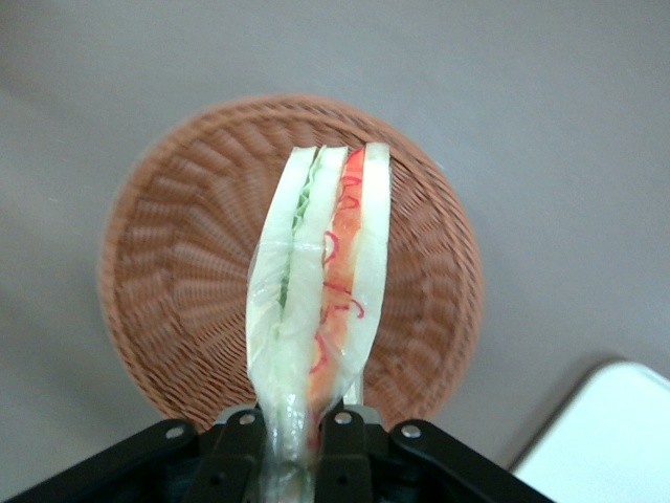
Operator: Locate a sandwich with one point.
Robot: (326, 284)
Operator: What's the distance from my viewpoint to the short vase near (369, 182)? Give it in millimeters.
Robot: I can't spot any short vase.
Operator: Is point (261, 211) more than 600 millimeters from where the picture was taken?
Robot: no
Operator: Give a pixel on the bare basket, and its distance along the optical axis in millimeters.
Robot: (190, 272), 353 millimeters
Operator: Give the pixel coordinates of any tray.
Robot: (607, 434)
